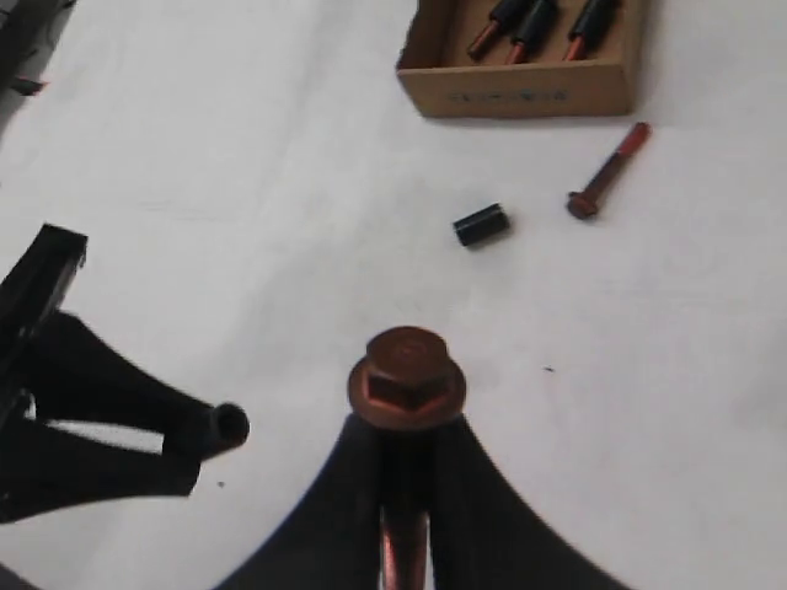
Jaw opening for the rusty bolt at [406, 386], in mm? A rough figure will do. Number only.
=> 19
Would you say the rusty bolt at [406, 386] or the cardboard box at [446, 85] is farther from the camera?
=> cardboard box
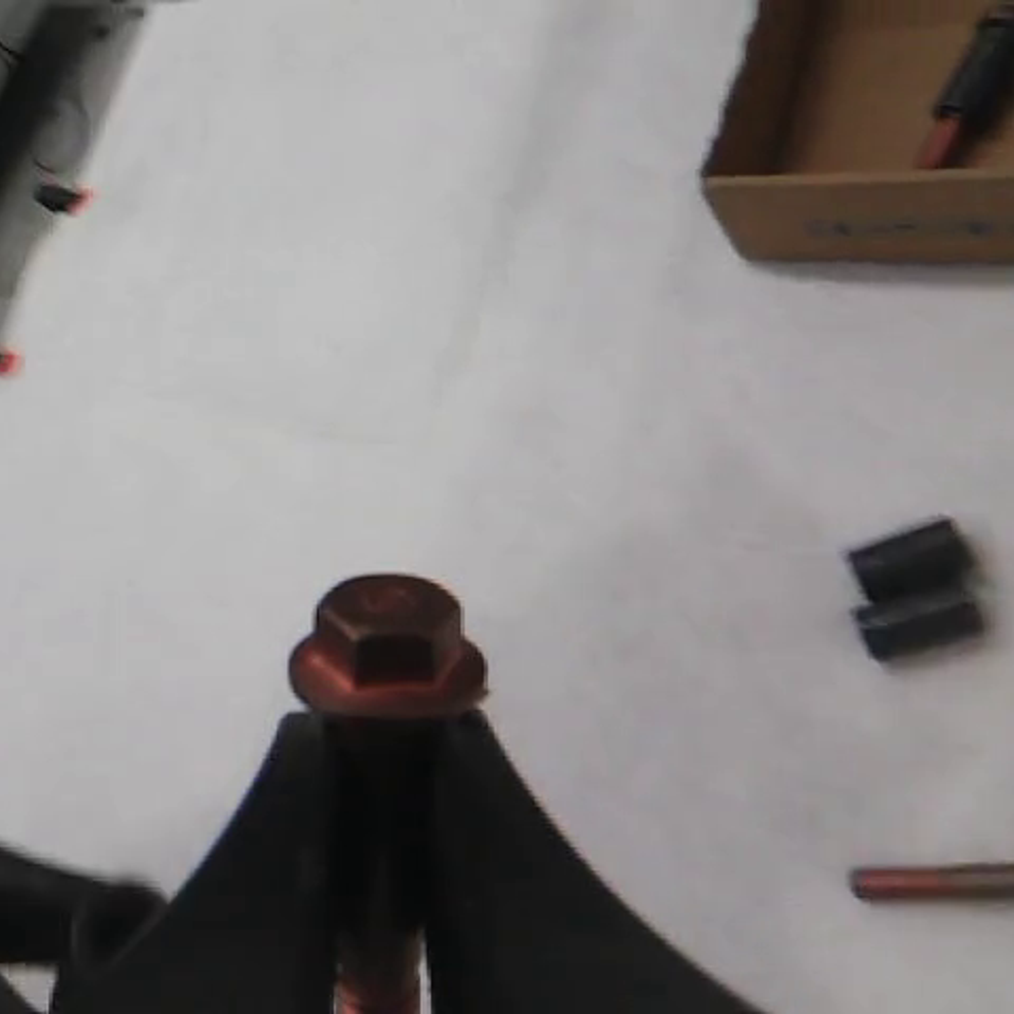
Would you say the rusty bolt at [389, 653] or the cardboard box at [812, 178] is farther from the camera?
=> cardboard box
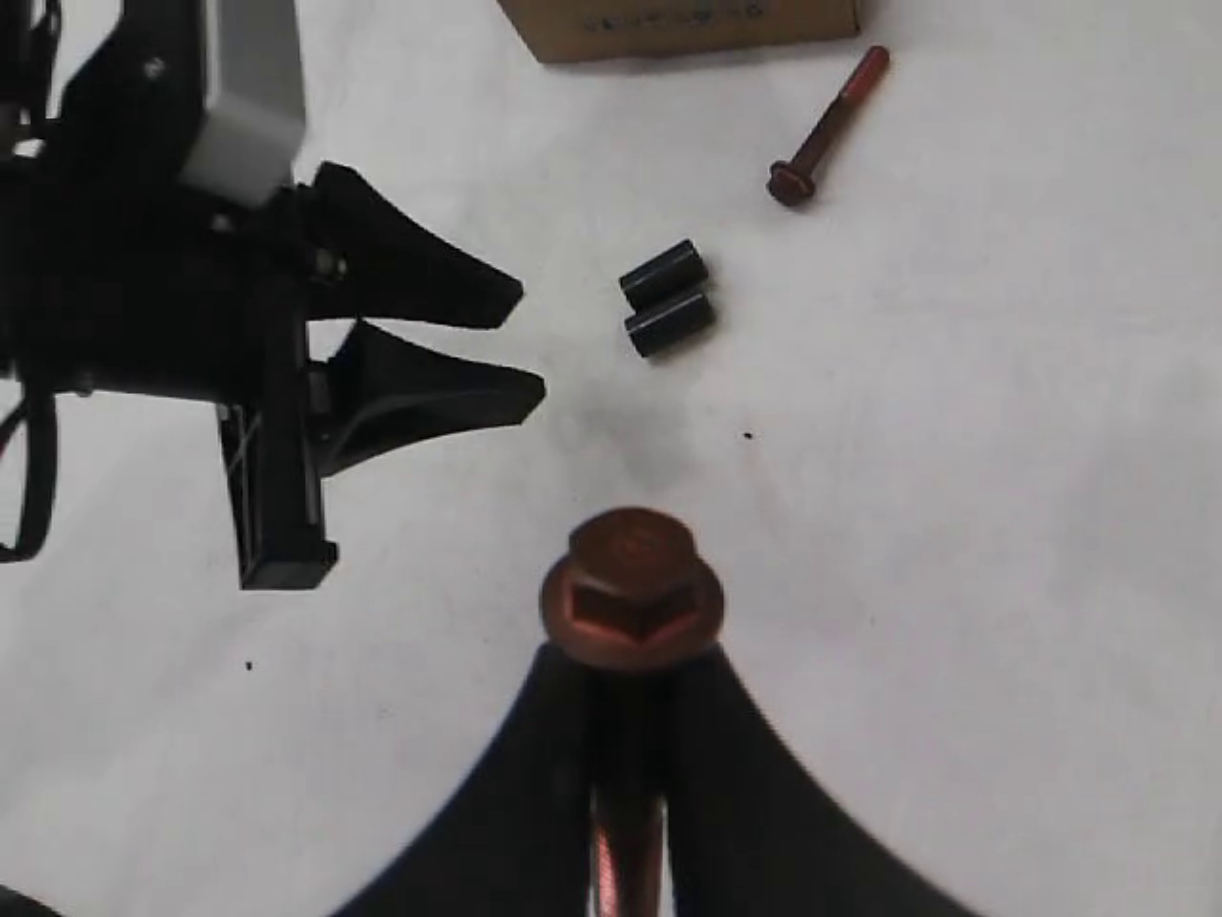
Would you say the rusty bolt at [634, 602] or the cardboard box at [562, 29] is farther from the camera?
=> cardboard box
